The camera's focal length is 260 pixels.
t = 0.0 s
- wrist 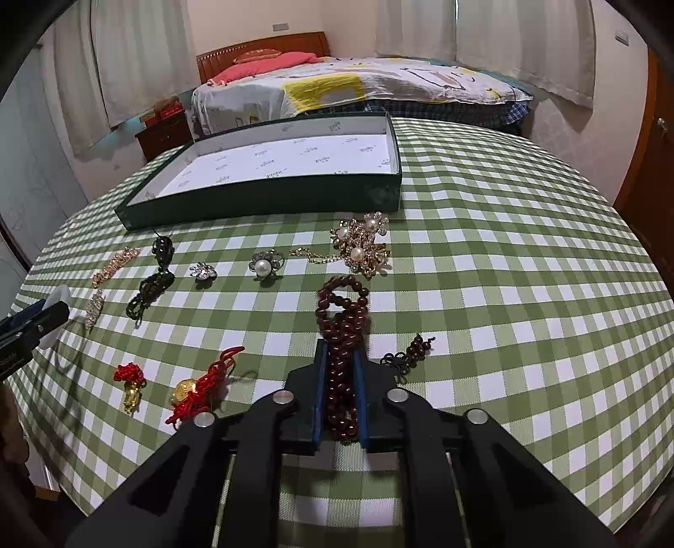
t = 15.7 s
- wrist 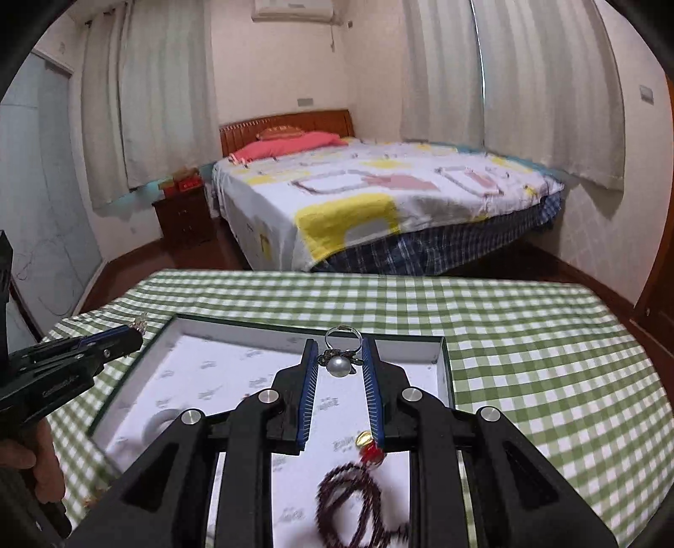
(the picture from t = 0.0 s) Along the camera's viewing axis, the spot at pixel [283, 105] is 47.1 cm out.
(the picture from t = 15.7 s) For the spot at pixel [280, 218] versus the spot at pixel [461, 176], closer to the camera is the spot at pixel [280, 218].
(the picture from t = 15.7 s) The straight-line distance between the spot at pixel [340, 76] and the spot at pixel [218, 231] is 211.3 cm.
